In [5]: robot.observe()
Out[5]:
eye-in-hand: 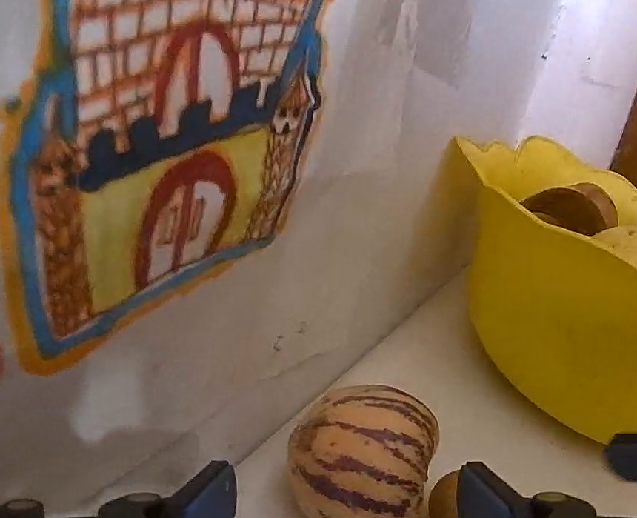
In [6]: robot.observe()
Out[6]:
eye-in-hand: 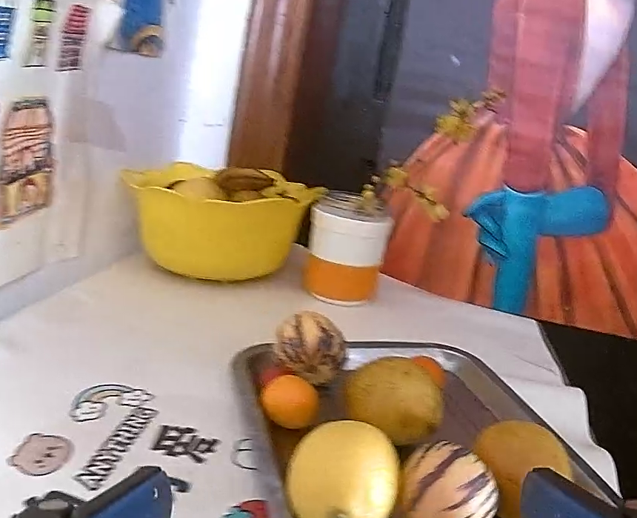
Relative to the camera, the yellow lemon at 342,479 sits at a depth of 9.0 inches.
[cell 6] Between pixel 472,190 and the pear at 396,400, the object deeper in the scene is pixel 472,190.
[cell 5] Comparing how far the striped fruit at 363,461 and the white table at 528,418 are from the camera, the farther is the white table.
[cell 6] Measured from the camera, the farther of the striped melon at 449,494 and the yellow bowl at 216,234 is the yellow bowl.
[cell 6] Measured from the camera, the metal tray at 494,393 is 15.5 inches away.
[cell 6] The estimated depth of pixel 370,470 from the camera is 9.2 inches.
